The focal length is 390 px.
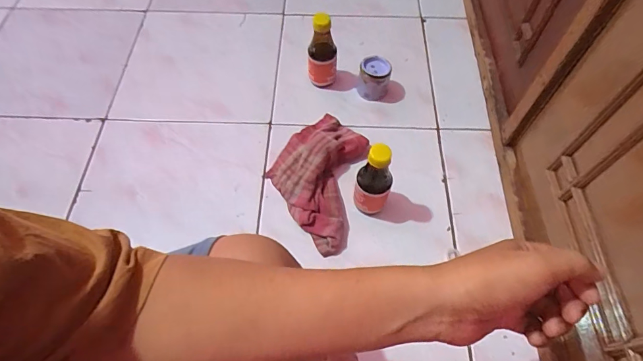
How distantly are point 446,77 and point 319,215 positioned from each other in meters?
0.453

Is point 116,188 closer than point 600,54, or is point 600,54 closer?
point 600,54

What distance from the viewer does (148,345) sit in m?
0.277

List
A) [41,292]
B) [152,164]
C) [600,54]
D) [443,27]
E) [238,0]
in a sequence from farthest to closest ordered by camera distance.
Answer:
[238,0] → [443,27] → [152,164] → [600,54] → [41,292]

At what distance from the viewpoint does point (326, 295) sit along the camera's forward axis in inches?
11.25

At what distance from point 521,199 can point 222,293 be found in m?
0.496

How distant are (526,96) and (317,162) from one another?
32.3 cm

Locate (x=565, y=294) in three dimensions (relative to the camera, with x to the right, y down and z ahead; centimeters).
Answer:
(19.5, 9.1, 30.9)

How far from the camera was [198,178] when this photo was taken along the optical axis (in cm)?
64.8

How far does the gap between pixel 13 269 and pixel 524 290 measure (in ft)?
1.053

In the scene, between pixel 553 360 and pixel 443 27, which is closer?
pixel 553 360

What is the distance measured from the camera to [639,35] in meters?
0.441

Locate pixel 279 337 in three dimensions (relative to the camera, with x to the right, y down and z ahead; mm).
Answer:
(-31, 115, 284)

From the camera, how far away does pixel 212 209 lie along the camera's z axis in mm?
625

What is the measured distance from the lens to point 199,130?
2.348 ft

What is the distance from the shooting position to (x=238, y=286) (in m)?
0.287

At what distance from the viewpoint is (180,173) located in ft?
2.150

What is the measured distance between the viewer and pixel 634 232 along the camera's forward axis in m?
0.627

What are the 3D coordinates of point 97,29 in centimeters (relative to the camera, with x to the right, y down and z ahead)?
(-52.2, -35.0, 90.1)

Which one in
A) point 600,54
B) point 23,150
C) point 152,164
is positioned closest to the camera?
point 600,54

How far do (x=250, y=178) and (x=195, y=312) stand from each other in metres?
0.376

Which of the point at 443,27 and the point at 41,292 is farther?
the point at 443,27

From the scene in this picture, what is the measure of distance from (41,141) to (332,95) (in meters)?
0.570
